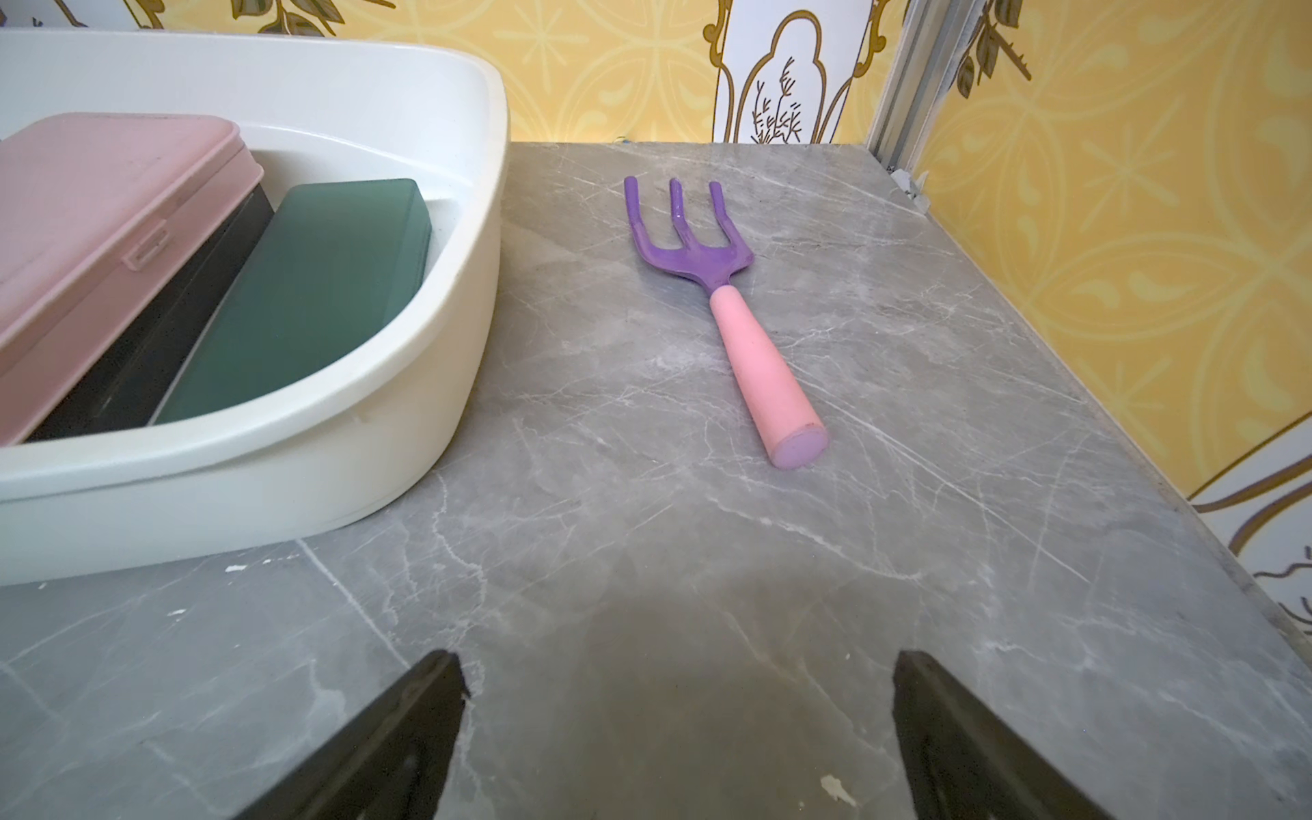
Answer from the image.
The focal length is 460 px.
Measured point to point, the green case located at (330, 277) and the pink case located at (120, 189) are 0.083 meters apart.
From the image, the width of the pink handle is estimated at 0.023 meters.
